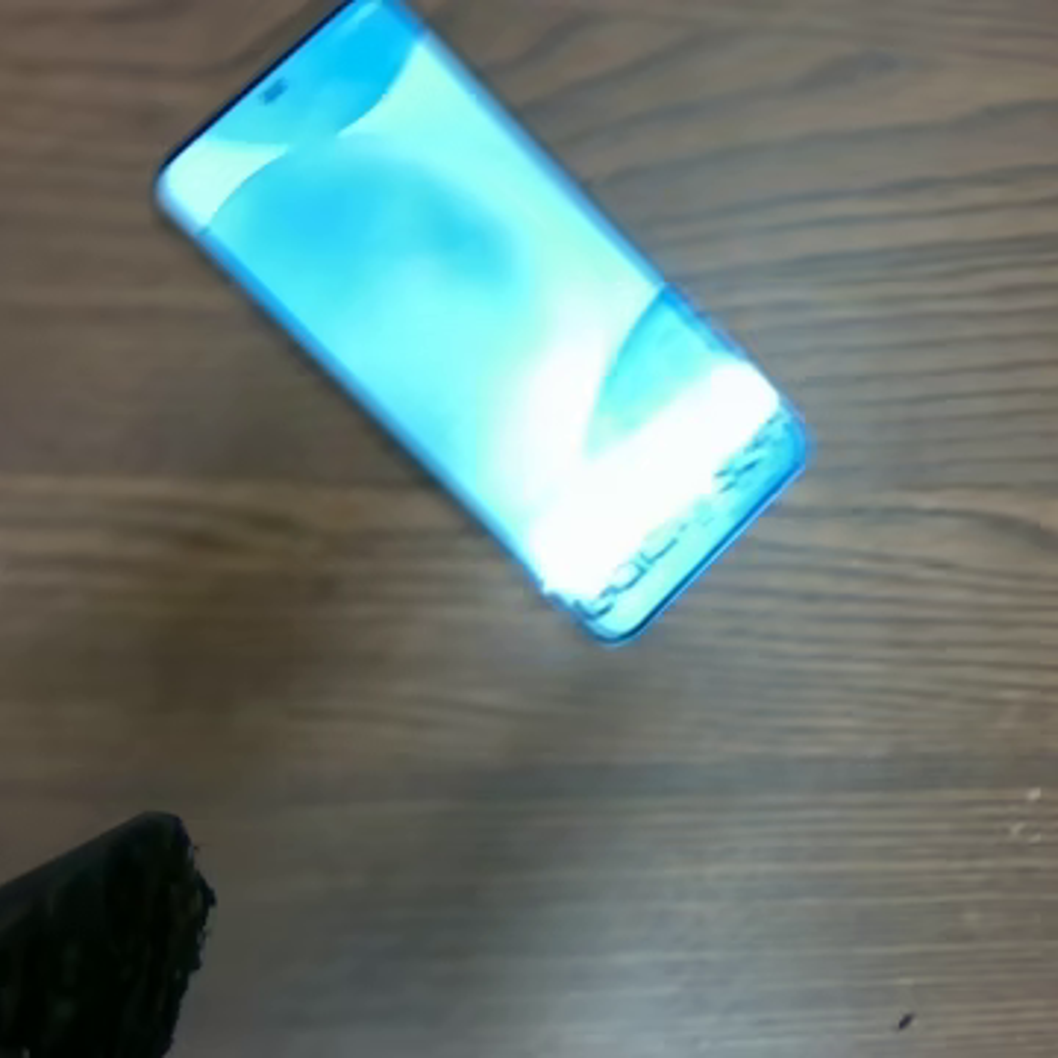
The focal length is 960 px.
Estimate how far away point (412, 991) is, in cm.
23.9
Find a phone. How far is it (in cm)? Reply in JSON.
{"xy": [365, 192], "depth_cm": 22.4}
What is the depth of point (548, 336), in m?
0.23
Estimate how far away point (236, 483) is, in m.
0.23
